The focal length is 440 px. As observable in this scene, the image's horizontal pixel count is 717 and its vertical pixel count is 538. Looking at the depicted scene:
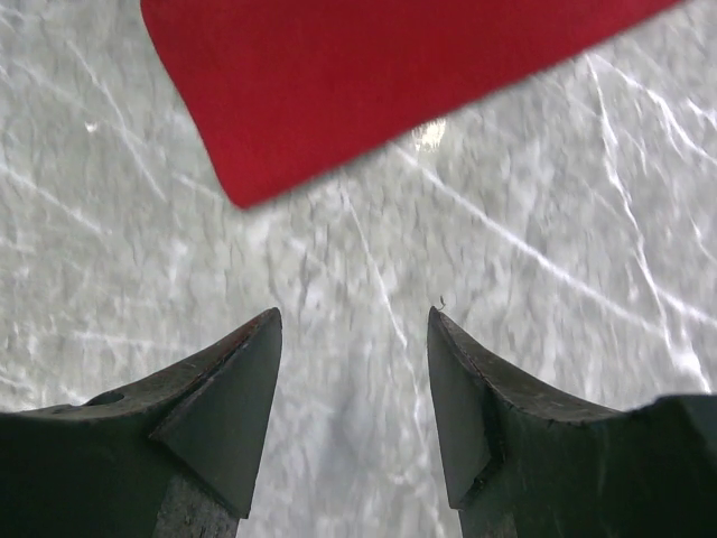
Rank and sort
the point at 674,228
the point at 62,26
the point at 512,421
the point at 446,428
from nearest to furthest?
1. the point at 512,421
2. the point at 446,428
3. the point at 62,26
4. the point at 674,228

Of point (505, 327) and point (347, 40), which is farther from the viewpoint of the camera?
point (505, 327)

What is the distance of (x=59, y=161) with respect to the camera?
234mm

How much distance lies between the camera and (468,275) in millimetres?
248

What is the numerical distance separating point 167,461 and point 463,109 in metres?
0.220

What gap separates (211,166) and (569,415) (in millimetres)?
220

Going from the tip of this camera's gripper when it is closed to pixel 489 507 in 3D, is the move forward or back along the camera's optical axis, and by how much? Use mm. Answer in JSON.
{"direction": "back", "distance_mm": 75}

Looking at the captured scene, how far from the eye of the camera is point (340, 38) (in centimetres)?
22.6

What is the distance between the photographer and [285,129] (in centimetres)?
23.1

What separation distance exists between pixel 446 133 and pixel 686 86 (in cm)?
13.4

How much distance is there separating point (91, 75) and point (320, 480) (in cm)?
25.8

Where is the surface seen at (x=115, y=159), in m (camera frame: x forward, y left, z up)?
(0.235, 0.135, 0.057)

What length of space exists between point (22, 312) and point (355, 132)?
21.0 cm

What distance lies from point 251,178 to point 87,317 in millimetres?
122

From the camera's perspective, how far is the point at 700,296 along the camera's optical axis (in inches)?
9.97

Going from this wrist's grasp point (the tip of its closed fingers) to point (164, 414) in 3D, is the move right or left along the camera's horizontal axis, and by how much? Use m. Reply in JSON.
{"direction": "left", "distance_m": 0.026}

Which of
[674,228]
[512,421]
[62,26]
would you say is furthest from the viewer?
[674,228]

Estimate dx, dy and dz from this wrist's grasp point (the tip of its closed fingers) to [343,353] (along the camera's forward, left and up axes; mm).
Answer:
(103, 8, -31)

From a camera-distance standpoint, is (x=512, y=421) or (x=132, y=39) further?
(x=132, y=39)

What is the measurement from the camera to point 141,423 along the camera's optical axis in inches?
2.40

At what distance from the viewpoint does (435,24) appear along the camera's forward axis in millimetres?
226

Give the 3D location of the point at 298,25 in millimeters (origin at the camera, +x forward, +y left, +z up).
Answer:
(224, 35, 123)

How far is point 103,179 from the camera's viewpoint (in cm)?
23.6

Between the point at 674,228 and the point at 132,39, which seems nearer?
the point at 132,39

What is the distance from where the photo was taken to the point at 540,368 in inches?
10.08

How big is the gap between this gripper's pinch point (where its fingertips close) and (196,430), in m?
0.076

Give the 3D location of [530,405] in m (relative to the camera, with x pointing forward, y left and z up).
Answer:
(0.073, -0.027, -0.023)
